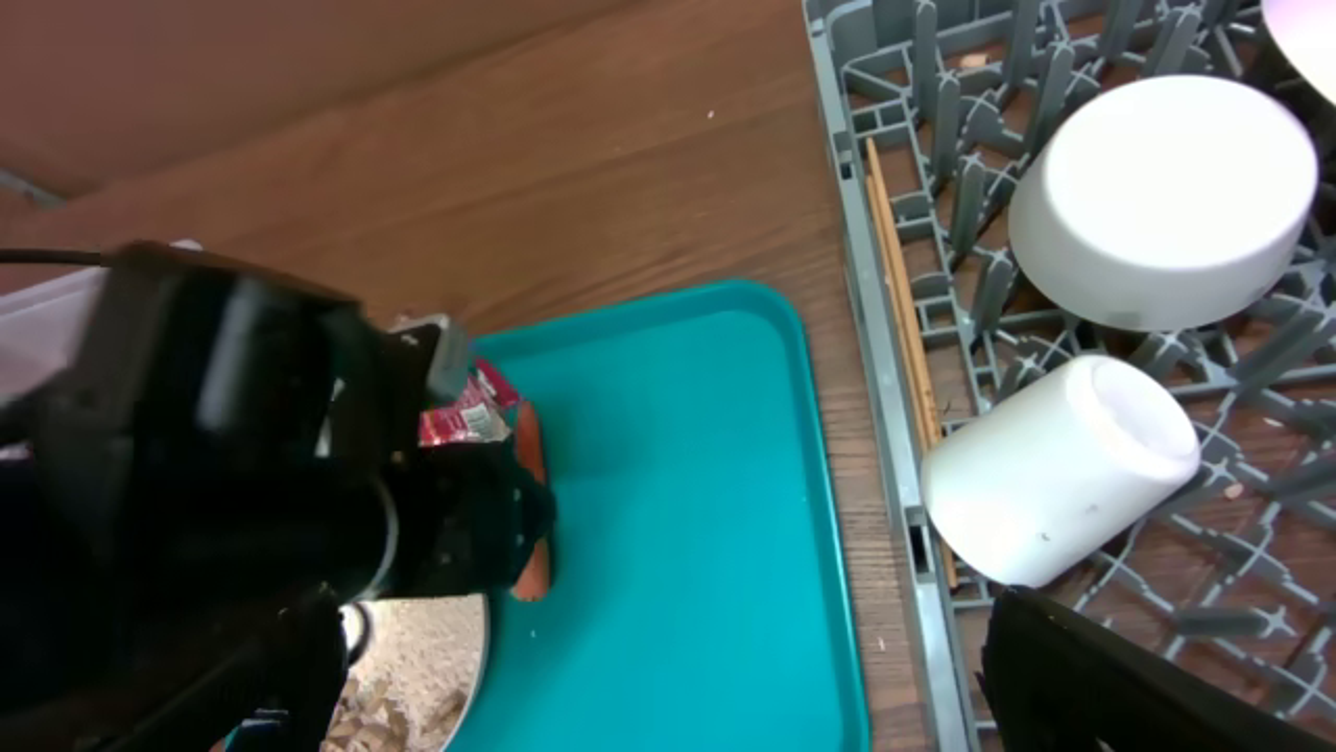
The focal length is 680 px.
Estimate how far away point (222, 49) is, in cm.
61.0
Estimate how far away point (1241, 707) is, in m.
0.062
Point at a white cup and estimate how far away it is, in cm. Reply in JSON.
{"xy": [1055, 471], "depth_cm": 25.2}
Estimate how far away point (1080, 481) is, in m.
0.247
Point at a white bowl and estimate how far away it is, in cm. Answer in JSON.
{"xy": [1159, 199], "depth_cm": 28.3}
